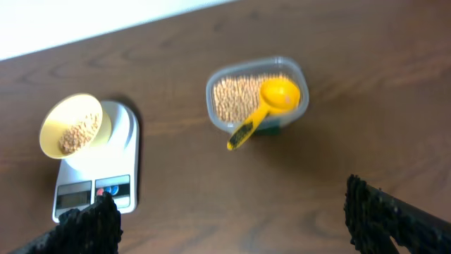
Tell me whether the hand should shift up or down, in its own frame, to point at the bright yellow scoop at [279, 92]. down
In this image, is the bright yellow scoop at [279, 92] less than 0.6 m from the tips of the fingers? yes
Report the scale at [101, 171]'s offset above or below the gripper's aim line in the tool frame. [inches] down 6.8
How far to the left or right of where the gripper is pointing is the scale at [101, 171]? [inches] left 8.7
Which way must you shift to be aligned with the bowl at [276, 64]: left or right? right
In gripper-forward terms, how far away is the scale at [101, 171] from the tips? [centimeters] 26.3
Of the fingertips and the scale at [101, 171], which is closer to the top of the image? the scale at [101, 171]
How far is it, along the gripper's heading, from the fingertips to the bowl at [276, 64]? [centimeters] 32.6
